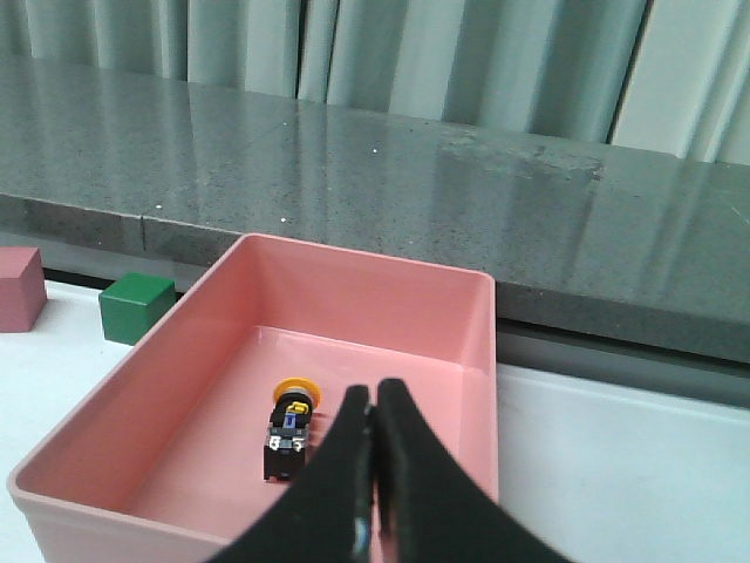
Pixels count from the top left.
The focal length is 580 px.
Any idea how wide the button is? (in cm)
3.0
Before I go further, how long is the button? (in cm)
8.1
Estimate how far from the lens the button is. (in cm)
42.1
